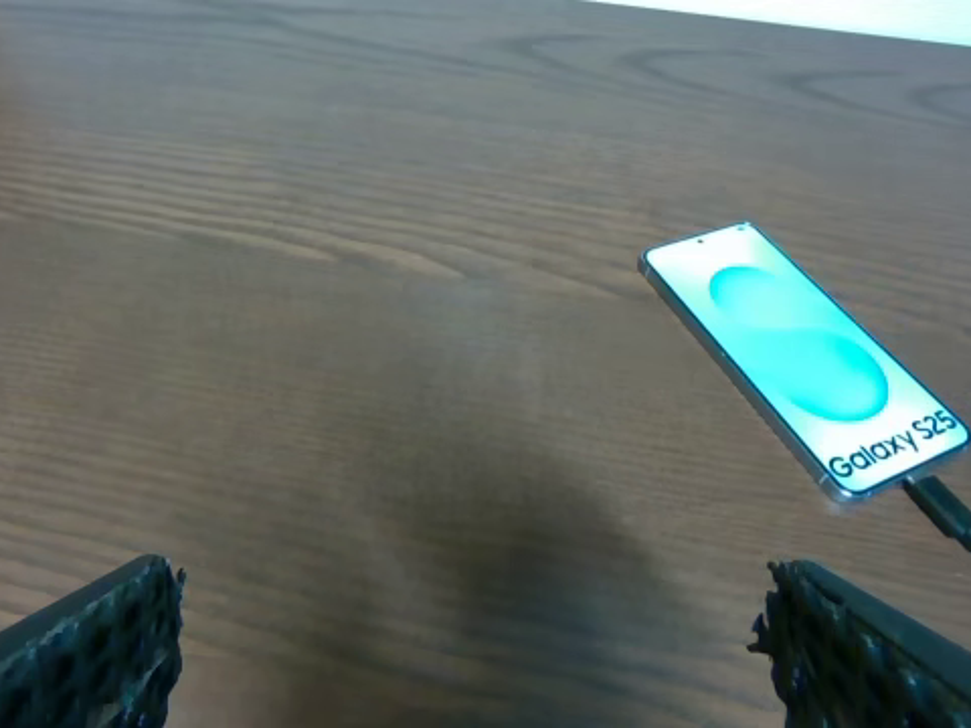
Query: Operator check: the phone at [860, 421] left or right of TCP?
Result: Right, as far as I can tell.
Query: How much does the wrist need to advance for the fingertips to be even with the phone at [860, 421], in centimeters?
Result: About 15.3 cm along the axis.
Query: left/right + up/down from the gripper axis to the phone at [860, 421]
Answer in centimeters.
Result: It's 15.5 cm right and 6.2 cm down in the gripper's frame.
